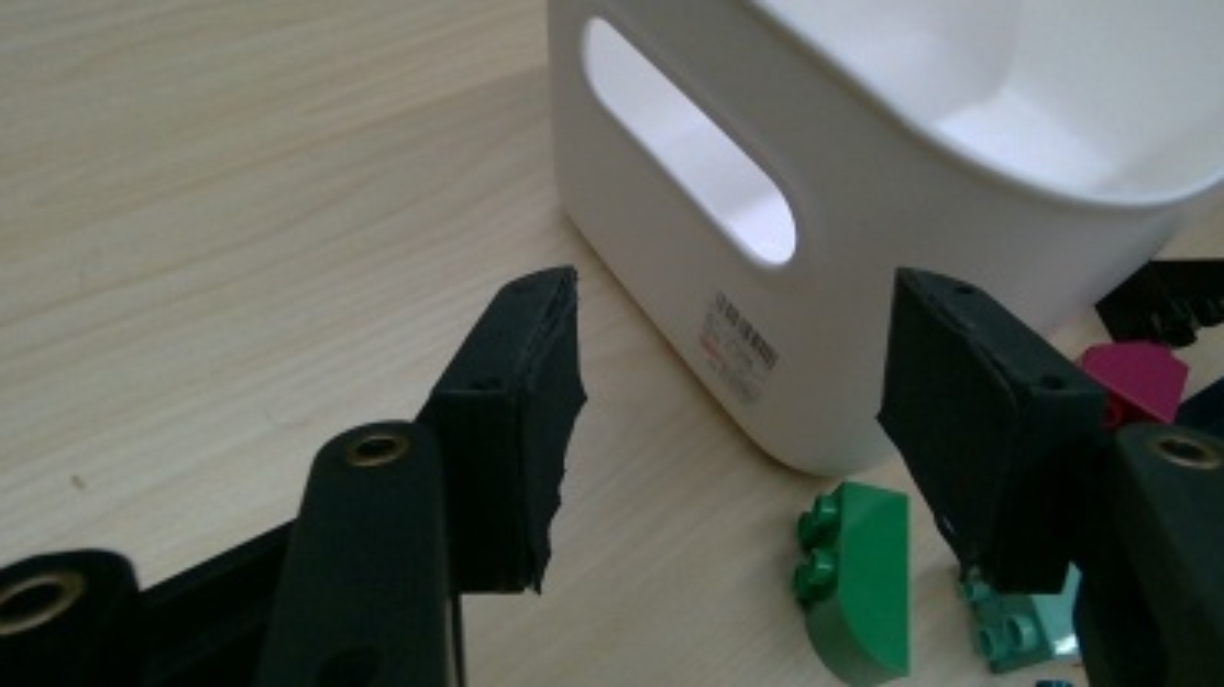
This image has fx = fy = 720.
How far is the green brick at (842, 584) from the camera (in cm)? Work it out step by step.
Real size: about 3.3 cm
Endpoints: (793, 584), (908, 584)
Apparent size = 908 - 793 = 115 px
Depth = focal length * real size / apparent size = 720 * 3.3 / 115 = 20.7 cm
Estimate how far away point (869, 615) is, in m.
0.184
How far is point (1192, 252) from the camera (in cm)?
32.5
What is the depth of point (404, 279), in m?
0.260
